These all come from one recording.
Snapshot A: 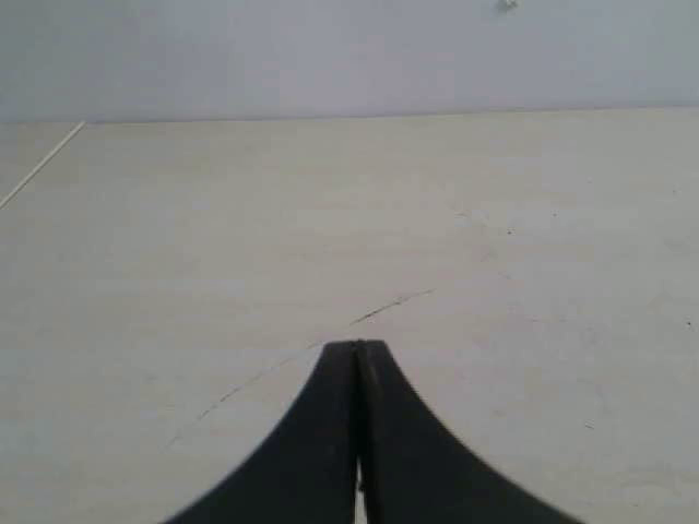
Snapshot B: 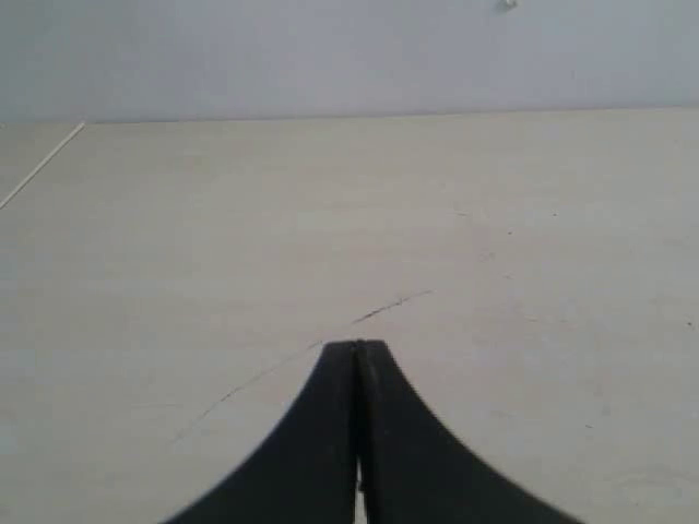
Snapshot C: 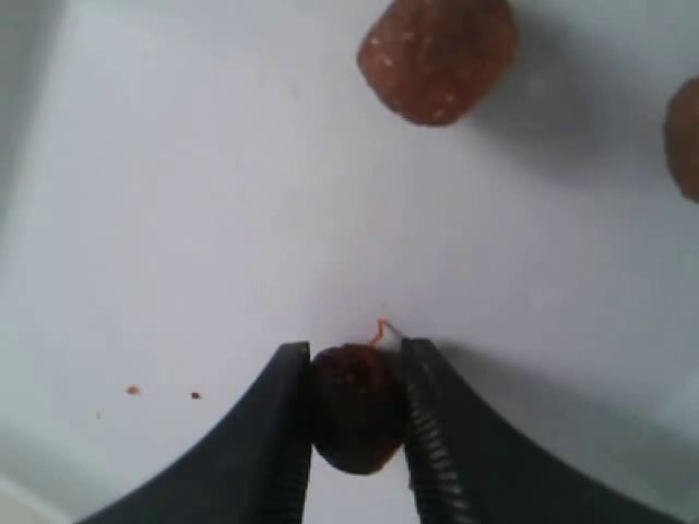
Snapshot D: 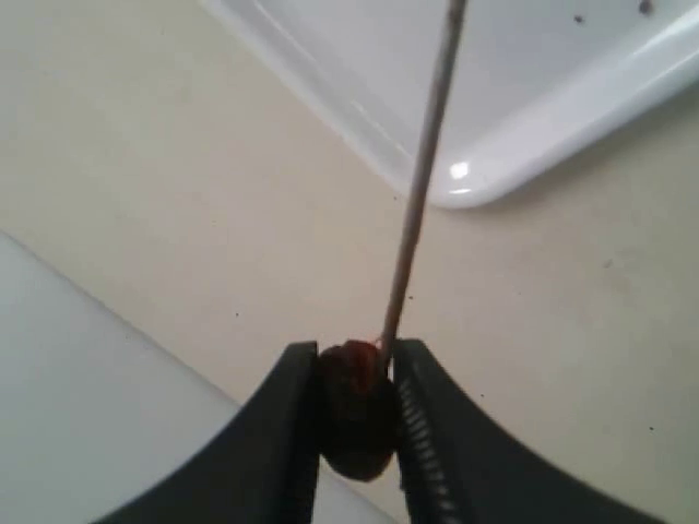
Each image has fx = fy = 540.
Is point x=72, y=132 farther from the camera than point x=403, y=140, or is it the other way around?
Point x=72, y=132.
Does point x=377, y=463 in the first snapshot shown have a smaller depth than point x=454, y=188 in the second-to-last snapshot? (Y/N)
Y.
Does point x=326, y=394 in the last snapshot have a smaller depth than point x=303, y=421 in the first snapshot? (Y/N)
N.
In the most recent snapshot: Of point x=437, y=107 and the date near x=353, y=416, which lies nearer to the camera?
The date near x=353, y=416.
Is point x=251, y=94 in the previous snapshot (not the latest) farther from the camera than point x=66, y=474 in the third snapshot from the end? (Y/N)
N.
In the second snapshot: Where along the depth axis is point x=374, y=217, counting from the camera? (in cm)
Approx. 48.4 centimetres.
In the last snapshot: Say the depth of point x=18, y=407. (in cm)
Approx. 32.1 centimetres.
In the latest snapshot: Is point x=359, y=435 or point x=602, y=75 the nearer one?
Point x=359, y=435.
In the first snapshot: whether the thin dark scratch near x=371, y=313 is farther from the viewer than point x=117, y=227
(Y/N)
N.
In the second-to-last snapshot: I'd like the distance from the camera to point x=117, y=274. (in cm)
Approx. 14.1 centimetres.
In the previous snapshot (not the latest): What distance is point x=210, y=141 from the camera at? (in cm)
Approx. 12.1 centimetres.
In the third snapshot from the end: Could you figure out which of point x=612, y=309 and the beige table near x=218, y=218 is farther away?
The beige table near x=218, y=218.
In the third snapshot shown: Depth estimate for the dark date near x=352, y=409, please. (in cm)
Approx. 10.8 centimetres.
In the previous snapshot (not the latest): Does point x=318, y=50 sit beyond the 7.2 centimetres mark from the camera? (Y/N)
Y.
